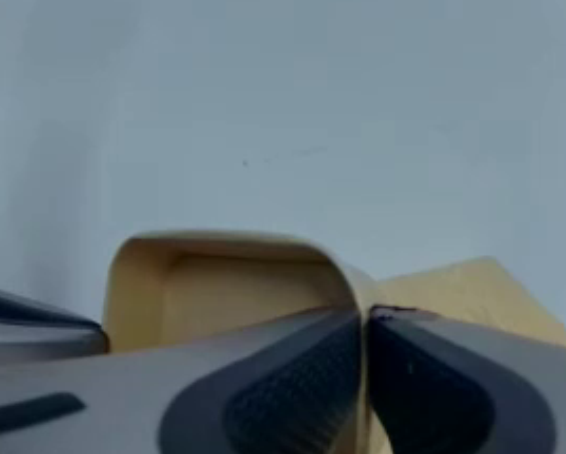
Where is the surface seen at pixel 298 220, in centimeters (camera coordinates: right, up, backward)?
(2.5, 1.0, -52.9)

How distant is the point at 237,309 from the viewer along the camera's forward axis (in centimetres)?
17.7

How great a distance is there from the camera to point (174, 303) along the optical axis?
7.86 inches

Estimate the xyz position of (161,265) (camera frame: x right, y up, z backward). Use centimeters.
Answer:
(-7.4, -2.4, -20.1)

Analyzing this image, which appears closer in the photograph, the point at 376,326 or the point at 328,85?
the point at 376,326

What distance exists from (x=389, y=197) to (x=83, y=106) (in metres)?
0.556

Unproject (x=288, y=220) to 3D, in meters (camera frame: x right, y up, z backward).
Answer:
(0.008, 0.010, -0.532)

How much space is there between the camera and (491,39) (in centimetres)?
37.5

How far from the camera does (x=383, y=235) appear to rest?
1.694 feet

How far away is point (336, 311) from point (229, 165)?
440mm

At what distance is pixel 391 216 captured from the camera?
0.503m

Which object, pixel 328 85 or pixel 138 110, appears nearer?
pixel 328 85

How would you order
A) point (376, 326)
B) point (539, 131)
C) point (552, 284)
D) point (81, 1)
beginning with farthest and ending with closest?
point (552, 284), point (81, 1), point (539, 131), point (376, 326)

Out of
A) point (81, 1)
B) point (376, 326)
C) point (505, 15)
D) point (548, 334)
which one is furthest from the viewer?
point (81, 1)

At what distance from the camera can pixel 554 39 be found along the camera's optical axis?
349 mm

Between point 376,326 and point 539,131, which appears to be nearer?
point 376,326

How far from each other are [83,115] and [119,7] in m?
0.196

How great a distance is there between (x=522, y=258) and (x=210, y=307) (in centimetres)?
56.7

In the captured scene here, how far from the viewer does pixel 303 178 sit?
504 mm

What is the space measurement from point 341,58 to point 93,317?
2.299 feet

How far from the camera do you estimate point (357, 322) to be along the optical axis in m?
0.104

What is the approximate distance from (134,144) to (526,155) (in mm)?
677

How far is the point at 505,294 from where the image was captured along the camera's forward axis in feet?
1.327
